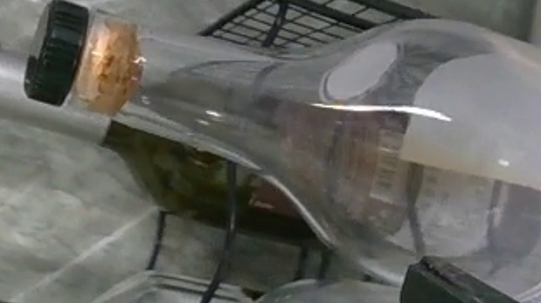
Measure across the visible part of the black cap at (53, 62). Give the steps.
True span ≈ 2.7 cm
Endpoints: (44, 101), (69, 2)
Span in the image = √((69 - 44)² + (101 - 2)²) = 102 px
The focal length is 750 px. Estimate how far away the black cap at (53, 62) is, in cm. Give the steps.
Distance from the camera = focal length × true span / span in the image = 750 × 2.7 / 102 = 19.9 cm
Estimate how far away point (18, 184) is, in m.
0.359
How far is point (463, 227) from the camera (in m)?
0.225
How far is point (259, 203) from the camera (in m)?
0.321
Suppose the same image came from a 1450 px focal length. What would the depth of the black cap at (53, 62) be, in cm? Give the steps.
Distance from the camera = focal length × true span / span in the image = 1450 × 2.7 / 102 = 38.4 cm
